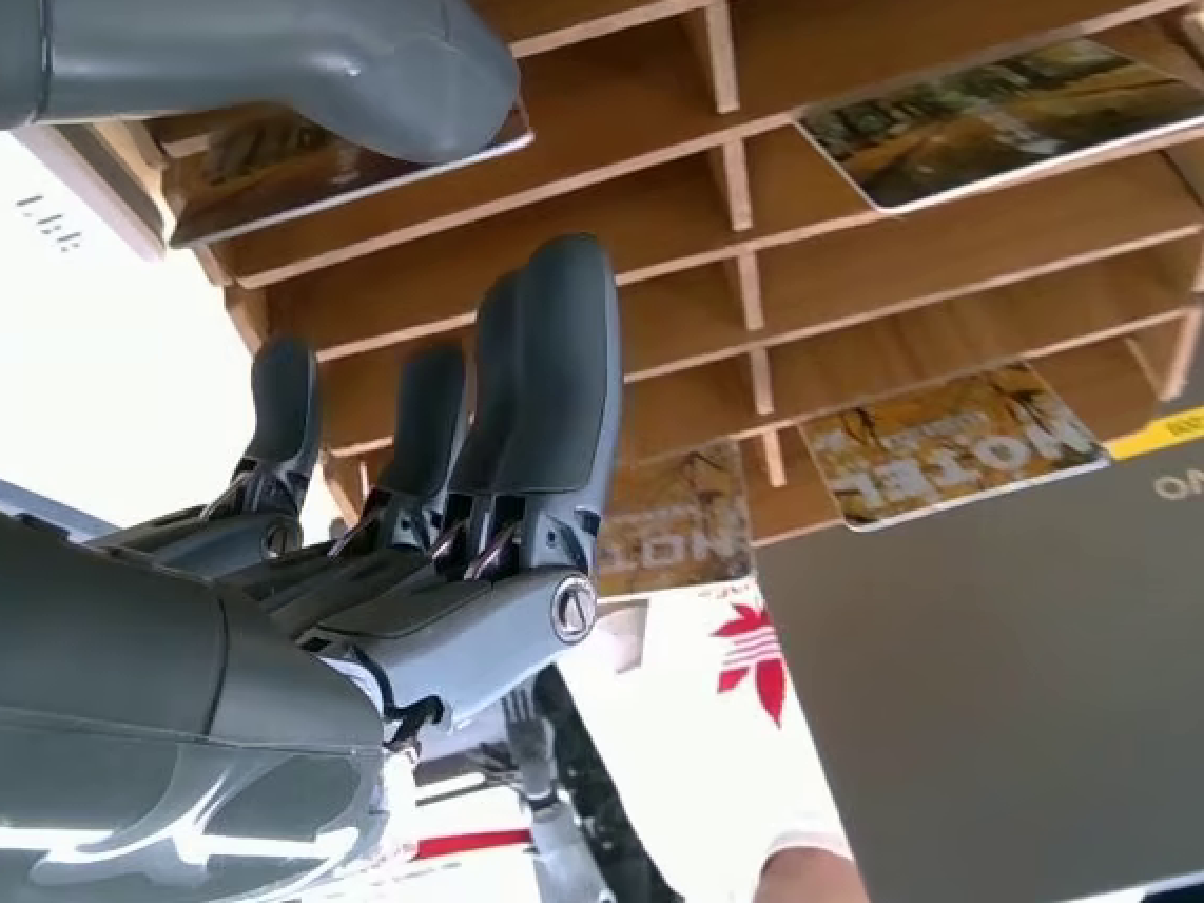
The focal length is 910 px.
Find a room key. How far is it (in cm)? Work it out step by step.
Pixel: (1013, 121)
Edge pixels: (835, 164), (1159, 71)
Apparent span = √((1159 − 835)² + (164 − 71)²) = 337 px
True span ≈ 5.4 cm
Depth = focal length × true span ÷ apparent span = 910 × 5.4 ÷ 337 = 14.6 cm
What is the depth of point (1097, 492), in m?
0.338
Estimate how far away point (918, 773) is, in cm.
30.2
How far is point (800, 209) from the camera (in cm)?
18.3
